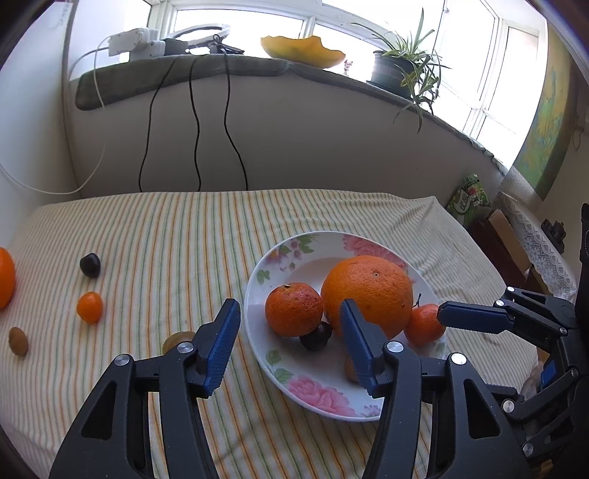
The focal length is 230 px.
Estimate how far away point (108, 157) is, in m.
0.31
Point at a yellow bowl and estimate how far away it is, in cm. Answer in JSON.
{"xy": [302, 49], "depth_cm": 30.2}
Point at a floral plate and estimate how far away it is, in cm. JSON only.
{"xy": [306, 265], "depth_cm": 20.8}
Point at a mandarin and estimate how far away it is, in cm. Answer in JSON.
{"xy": [293, 309], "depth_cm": 13.3}
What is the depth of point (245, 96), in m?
0.34
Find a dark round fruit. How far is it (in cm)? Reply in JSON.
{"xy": [315, 336], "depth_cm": 15.0}
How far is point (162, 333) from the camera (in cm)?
14.9
